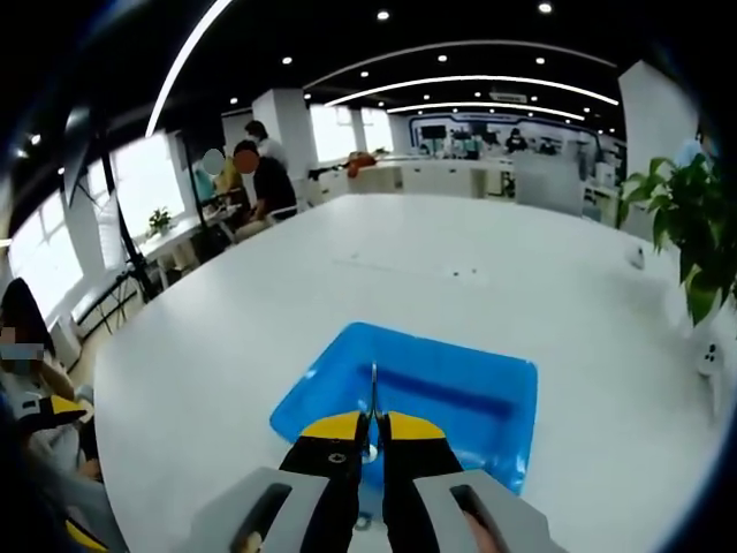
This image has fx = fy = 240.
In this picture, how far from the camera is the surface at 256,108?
From the lens, the surface at 256,108 is about 280.7 centimeters away.
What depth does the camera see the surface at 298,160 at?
The estimated depth of the surface at 298,160 from the camera is 343.5 centimeters.
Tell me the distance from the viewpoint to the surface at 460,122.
The estimated depth of the surface at 460,122 from the camera is 452.7 centimeters.
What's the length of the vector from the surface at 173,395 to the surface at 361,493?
Taking depth into account, the surface at 173,395 and the surface at 361,493 are 26.1 centimeters apart.
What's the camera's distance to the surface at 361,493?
The distance from the camera to the surface at 361,493 is 13.4 centimeters.
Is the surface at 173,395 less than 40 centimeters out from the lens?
Yes
